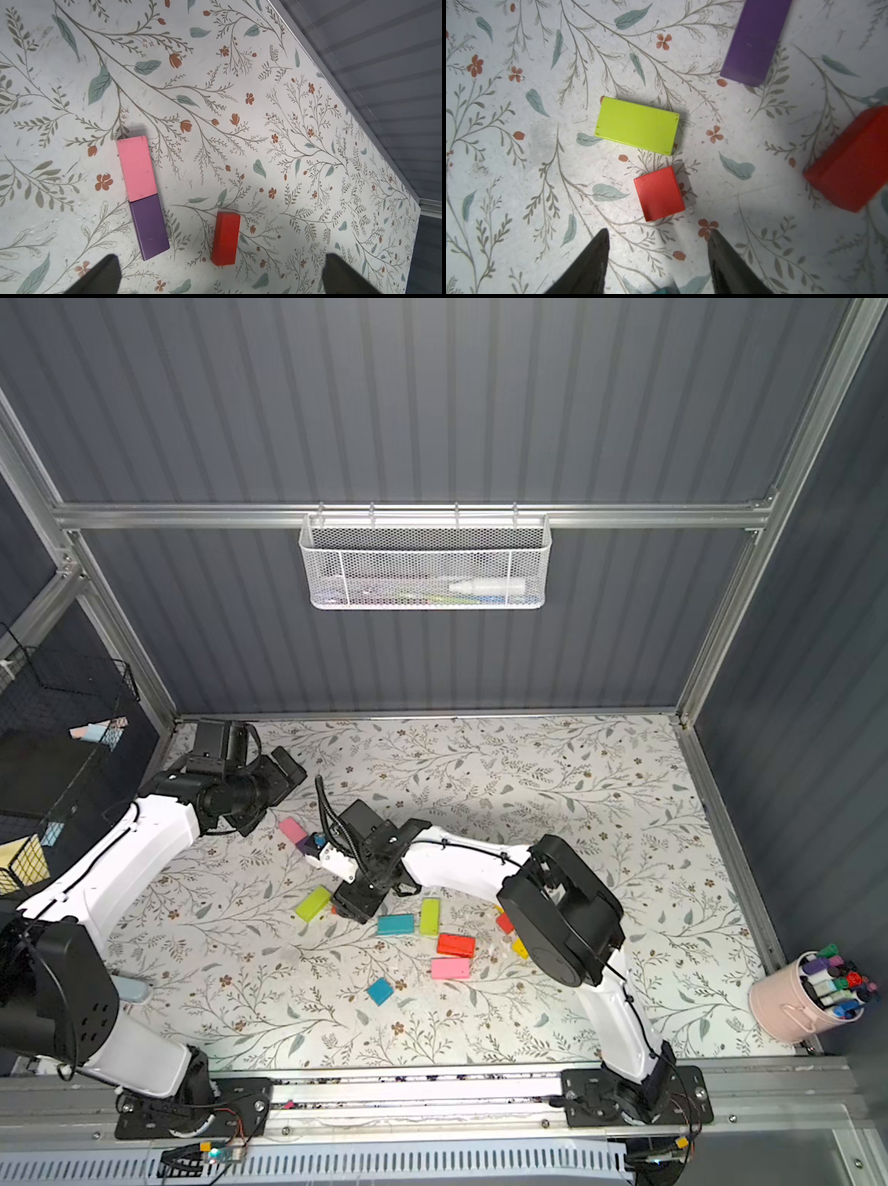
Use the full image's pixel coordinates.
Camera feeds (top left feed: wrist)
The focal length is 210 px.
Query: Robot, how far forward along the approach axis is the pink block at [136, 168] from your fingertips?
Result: 11.8 centimeters
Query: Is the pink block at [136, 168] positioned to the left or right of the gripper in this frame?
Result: Left
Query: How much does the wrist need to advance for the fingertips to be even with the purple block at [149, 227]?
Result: 9.7 centimeters
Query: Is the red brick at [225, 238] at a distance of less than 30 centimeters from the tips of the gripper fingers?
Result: Yes
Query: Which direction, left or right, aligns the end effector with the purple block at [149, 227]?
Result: Left
